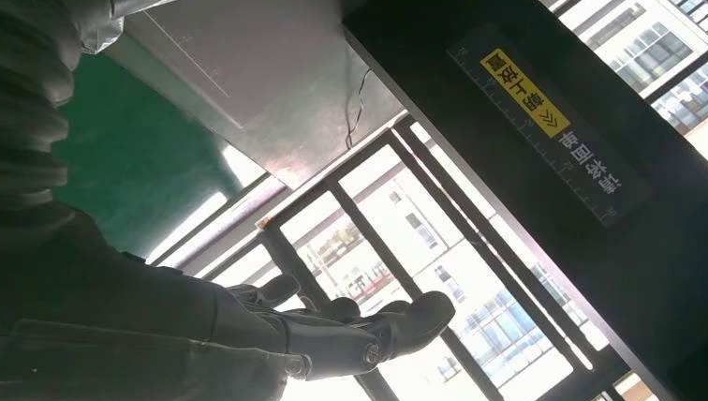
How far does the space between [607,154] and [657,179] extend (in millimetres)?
43

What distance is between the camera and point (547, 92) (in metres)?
0.354

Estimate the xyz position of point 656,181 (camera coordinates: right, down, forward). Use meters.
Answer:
(0.246, -0.016, 0.333)

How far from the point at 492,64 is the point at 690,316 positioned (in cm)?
25.7

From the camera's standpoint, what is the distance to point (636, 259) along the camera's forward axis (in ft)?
1.067

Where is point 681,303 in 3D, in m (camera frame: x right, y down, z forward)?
(0.255, 0.080, 0.317)

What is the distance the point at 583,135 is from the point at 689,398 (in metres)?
0.216

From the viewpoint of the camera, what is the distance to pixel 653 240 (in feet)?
1.070

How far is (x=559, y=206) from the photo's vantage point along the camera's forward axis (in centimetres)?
33.8

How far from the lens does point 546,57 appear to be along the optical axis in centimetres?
35.9

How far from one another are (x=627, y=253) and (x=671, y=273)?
0.112 feet

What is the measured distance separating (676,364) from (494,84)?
0.264 meters

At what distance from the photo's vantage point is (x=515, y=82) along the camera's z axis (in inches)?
14.13

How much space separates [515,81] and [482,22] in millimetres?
65

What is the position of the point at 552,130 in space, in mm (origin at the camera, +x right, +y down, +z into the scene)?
(169, -60, 348)

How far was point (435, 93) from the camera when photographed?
36.8 cm

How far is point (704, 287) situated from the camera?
0.318 metres

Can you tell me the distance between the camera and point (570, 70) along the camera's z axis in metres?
0.355
